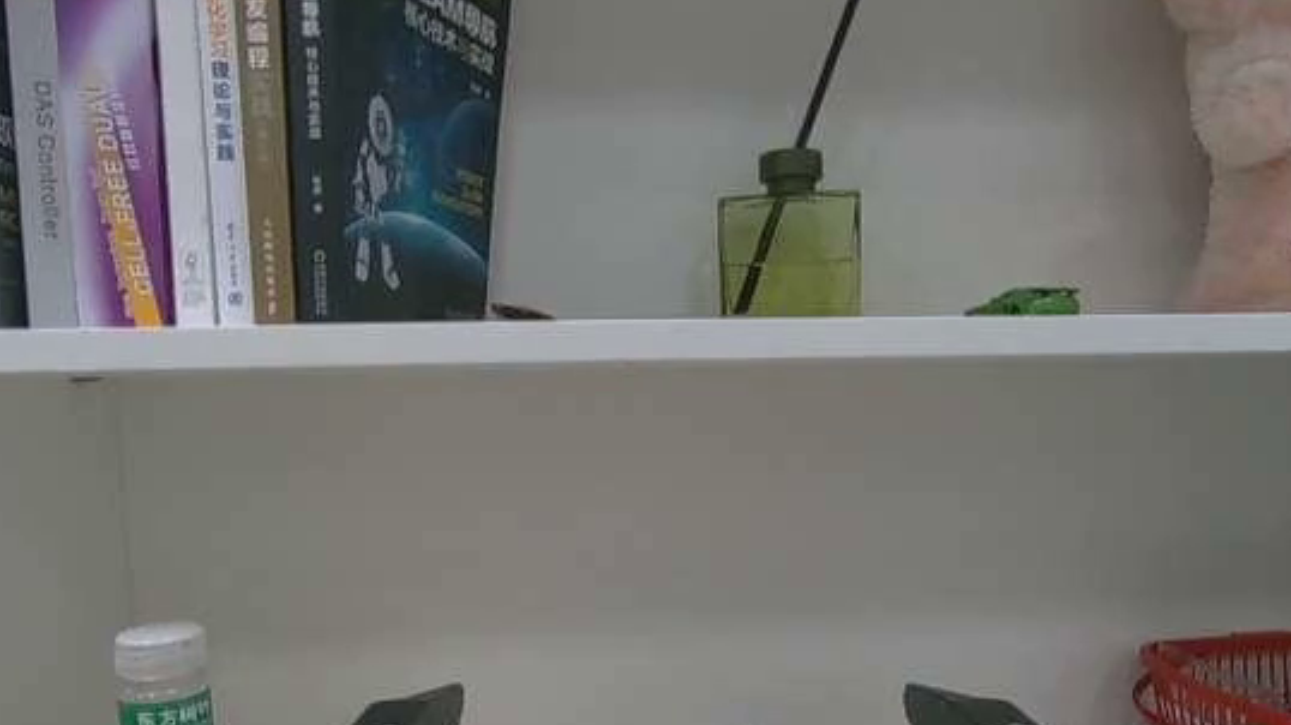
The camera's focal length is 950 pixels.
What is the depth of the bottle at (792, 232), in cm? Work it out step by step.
Actual size ~ 8.7 cm
Endpoints: (721, 232), (860, 232)
Apparent size = 860 - 721 = 139 px
Depth = focal length * actual size / apparent size = 950 * 8.7 / 139 = 59.5 cm
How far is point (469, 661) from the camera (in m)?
0.672
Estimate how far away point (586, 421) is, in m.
0.660
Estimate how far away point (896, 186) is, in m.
0.665
